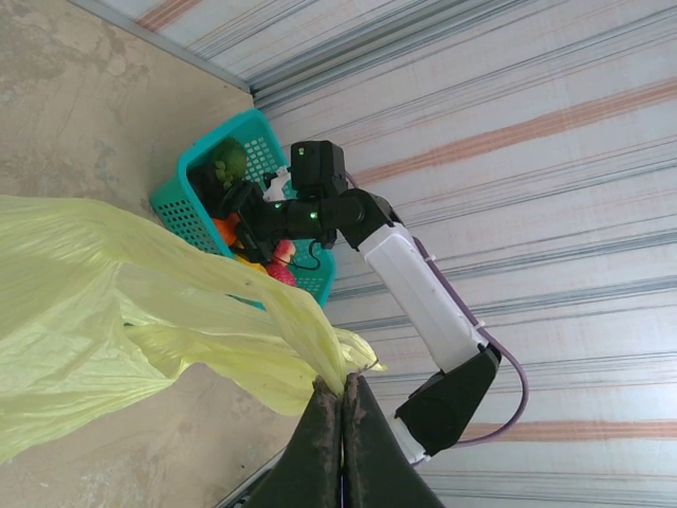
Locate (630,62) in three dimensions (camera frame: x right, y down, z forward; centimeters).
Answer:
(47.5, -30.2, 65.3)

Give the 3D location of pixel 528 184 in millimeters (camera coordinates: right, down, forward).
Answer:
(343, -118, 724)

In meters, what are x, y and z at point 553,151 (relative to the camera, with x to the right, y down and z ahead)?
(0.378, -0.171, 0.705)

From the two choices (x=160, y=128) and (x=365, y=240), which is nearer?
(x=365, y=240)

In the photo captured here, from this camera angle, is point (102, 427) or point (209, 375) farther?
point (209, 375)

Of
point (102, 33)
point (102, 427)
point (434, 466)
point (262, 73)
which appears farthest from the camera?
point (262, 73)

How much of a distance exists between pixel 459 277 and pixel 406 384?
0.24m

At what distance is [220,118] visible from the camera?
76.7 centimetres

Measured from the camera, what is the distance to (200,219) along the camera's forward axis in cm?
53.6

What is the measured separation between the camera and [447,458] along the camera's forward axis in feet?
2.62

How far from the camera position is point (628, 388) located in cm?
67.3

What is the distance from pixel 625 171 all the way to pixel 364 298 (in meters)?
0.51

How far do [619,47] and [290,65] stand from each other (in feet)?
1.94

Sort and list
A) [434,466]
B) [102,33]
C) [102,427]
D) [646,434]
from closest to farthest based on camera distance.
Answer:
[102,427]
[102,33]
[646,434]
[434,466]

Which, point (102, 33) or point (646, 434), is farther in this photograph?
point (646, 434)

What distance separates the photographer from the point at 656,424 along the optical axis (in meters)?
0.66

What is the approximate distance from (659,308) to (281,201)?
0.62 m

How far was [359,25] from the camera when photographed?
2.564 ft

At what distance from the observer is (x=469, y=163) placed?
2.503 ft

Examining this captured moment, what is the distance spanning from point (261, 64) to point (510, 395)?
0.81 m

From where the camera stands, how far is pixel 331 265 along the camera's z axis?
826 mm

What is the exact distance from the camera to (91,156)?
51.5 centimetres

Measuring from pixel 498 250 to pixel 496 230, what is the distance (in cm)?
3.7
